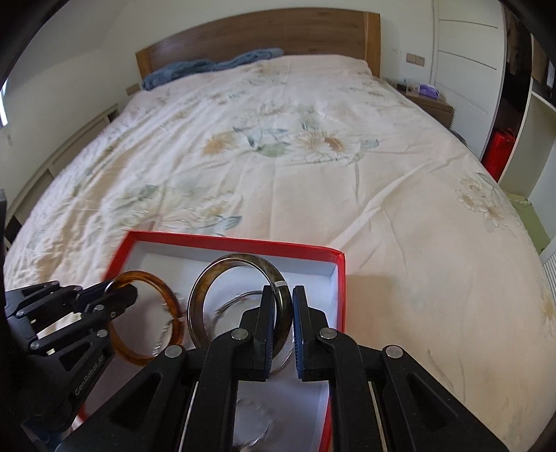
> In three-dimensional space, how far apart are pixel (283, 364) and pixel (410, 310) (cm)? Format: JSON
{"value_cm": 10.5}
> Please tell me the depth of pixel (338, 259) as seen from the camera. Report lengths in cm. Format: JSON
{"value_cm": 14.7}
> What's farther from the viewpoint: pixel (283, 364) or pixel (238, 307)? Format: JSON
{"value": "pixel (238, 307)"}
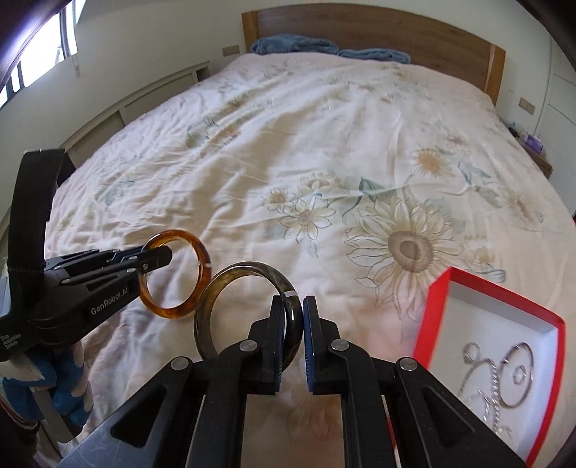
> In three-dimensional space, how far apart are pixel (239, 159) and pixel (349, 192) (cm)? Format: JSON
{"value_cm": 15.3}
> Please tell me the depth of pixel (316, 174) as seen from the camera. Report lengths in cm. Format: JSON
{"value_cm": 27.0}
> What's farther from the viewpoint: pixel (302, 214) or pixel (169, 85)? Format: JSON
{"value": "pixel (169, 85)"}
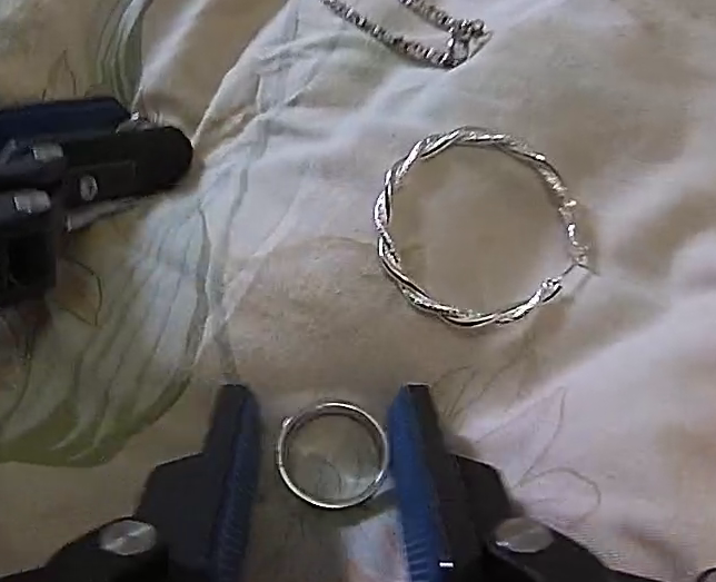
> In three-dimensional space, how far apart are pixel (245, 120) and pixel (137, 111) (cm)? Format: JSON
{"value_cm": 3.3}
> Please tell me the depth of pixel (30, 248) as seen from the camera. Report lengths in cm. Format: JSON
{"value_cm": 10.8}
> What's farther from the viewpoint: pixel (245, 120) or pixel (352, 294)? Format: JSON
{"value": "pixel (245, 120)"}
